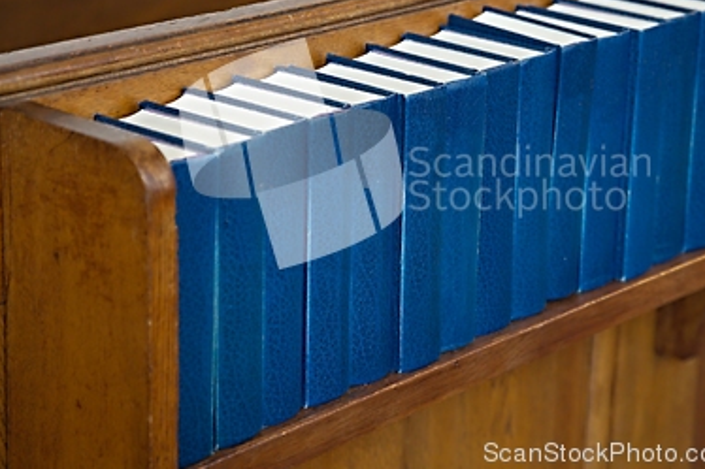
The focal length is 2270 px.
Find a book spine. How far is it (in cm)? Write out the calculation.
Position in the image: (195, 315)
Edges: (183, 161), (195, 462)
Span in pixels = √((195 - 183)² + (462 - 161)²) = 301 px
Real span ≈ 18.0 cm
Distance = focal length × real span / span in pixels = 2270 × 18.0 / 301 = 135.7 cm
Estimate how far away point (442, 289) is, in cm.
149.7
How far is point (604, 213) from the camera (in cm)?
162.2
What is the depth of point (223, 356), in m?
1.375
